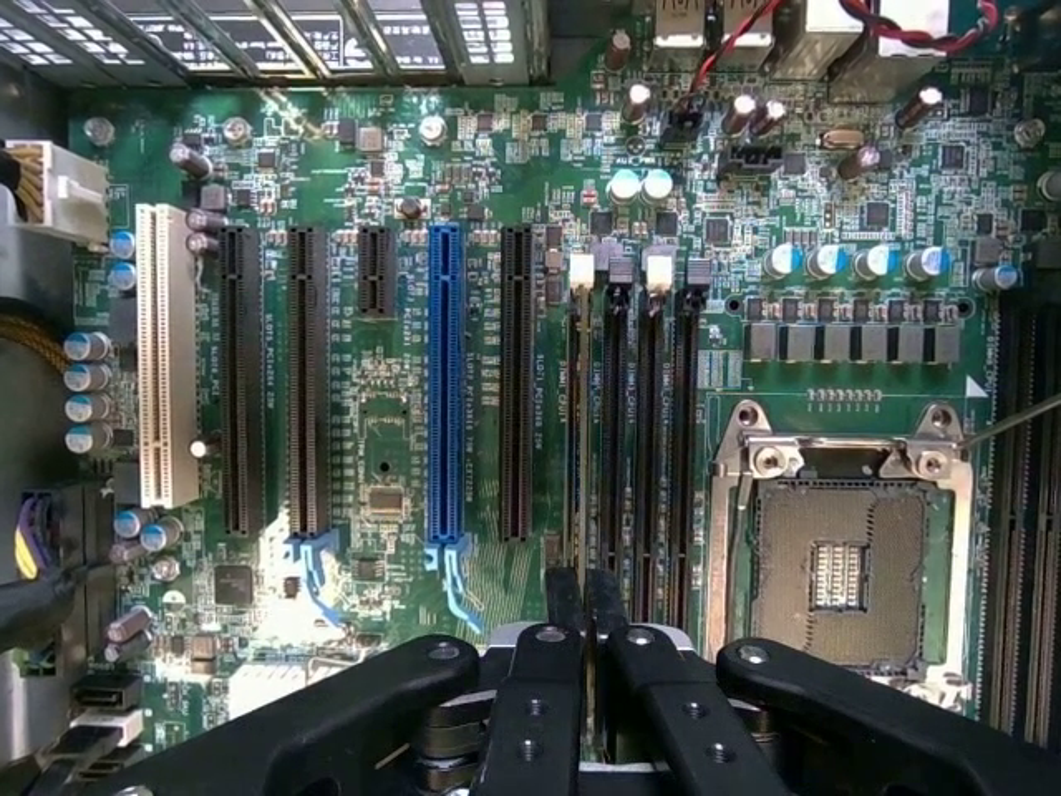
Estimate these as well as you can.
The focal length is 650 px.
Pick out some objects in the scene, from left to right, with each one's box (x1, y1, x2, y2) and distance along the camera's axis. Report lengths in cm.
- white power connector: [5, 139, 109, 245], 17.8 cm
- green motherboard: [71, 53, 1061, 750], 19.0 cm

